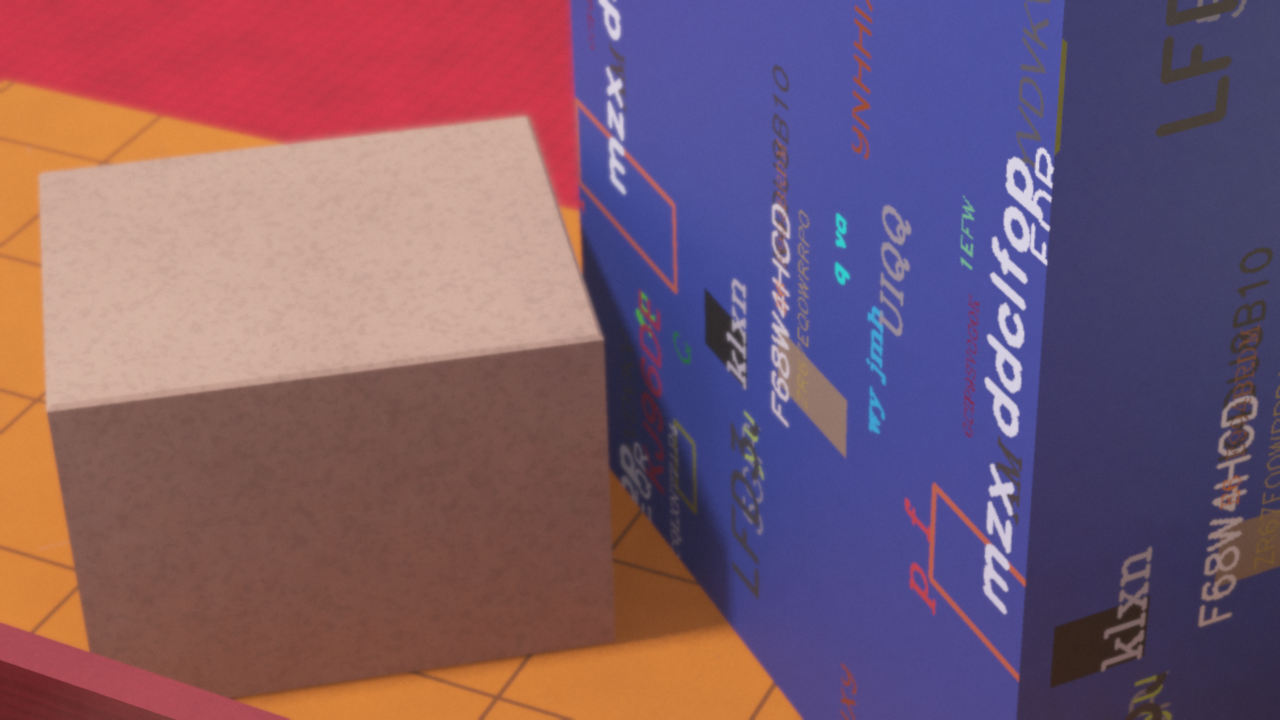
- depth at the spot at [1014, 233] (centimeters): 36.9
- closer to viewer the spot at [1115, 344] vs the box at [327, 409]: spot at [1115, 344]
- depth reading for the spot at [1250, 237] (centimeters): 37.7
